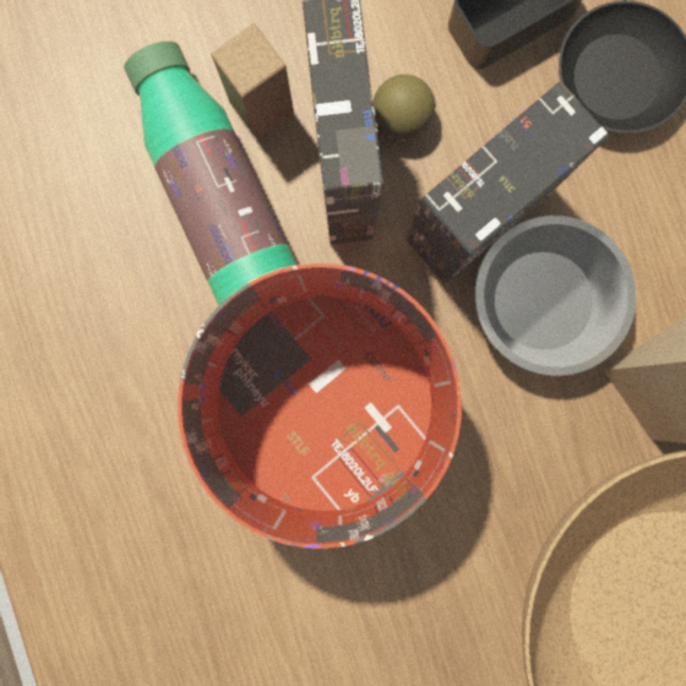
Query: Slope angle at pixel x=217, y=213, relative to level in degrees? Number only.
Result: 6
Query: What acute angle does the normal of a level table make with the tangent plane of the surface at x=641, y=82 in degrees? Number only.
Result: 90
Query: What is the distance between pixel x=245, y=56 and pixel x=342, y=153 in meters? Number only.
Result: 0.090
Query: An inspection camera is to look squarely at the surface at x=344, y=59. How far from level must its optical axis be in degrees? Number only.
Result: 90
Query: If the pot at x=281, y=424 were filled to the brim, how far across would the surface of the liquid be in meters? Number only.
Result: 0.112
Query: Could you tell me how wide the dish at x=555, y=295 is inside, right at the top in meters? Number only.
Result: 0.069
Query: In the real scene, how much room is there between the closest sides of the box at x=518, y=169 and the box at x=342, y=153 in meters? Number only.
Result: 0.017
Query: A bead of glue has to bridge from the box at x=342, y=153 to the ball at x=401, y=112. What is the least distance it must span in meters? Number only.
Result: 0.007
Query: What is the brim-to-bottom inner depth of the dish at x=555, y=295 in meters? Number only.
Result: 0.026
